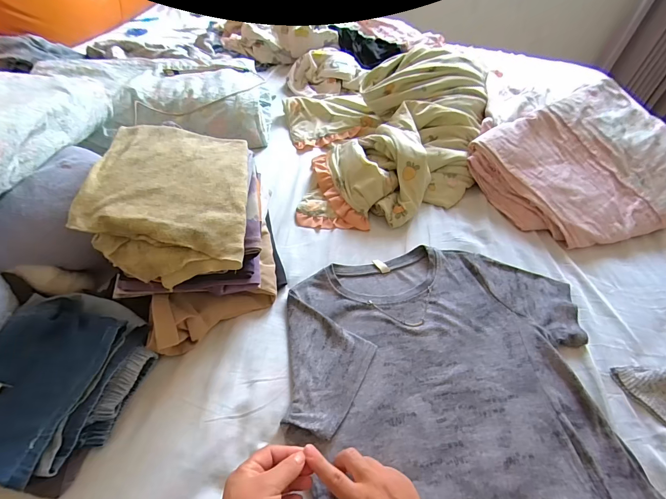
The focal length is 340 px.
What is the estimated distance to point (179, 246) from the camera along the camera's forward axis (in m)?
0.43

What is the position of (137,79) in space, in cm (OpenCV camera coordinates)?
(-50.2, -43.8, 88.2)

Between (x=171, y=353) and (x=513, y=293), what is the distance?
0.57 metres

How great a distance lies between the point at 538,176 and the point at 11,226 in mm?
937

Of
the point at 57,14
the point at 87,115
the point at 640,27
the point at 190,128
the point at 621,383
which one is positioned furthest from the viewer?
the point at 640,27

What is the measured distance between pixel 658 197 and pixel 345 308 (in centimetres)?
76.9

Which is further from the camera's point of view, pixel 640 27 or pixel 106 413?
pixel 640 27

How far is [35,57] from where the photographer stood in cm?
91.7

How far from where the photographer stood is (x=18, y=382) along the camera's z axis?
418 millimetres

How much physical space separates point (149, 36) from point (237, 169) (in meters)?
1.16

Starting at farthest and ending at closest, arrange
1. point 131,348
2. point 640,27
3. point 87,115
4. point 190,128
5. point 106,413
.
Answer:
1. point 640,27
2. point 190,128
3. point 87,115
4. point 131,348
5. point 106,413

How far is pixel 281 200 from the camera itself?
2.414 ft

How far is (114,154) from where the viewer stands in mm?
480

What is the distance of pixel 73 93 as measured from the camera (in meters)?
0.62

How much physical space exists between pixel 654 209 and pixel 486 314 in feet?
1.69

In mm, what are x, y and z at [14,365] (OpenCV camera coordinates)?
(-397, 145, 428)

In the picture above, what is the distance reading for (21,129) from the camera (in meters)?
0.48

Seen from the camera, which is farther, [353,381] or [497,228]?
[497,228]

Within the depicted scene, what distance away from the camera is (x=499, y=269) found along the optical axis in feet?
2.13

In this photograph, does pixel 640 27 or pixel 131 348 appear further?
pixel 640 27

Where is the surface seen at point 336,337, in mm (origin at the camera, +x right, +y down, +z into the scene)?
(5, 136, 527)

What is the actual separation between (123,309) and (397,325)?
40.9 cm

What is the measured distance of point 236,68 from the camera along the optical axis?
976 mm
